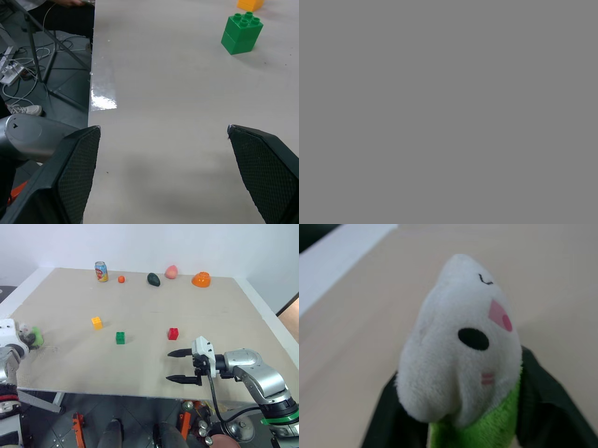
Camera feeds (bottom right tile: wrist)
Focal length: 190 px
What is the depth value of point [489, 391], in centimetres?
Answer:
6.1 centimetres.
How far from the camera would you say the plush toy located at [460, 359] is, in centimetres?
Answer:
5.8 centimetres.
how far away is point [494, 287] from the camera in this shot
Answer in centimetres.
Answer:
7.9 centimetres.
